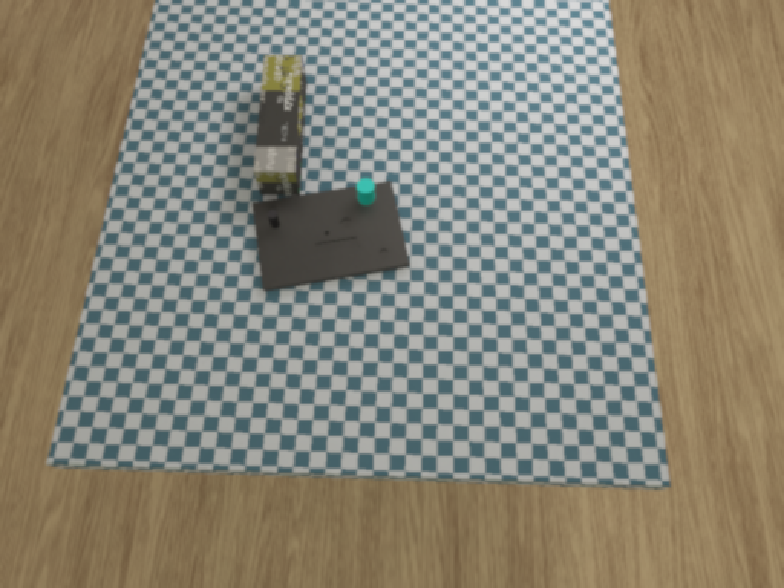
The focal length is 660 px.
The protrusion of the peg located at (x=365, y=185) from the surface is 0.028m.
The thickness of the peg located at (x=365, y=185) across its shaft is 0.021m.
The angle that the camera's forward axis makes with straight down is 23 degrees.
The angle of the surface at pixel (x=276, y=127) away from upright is 90 degrees.
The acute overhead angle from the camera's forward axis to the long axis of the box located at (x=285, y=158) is 2 degrees.
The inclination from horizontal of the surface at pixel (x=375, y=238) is 0 degrees.
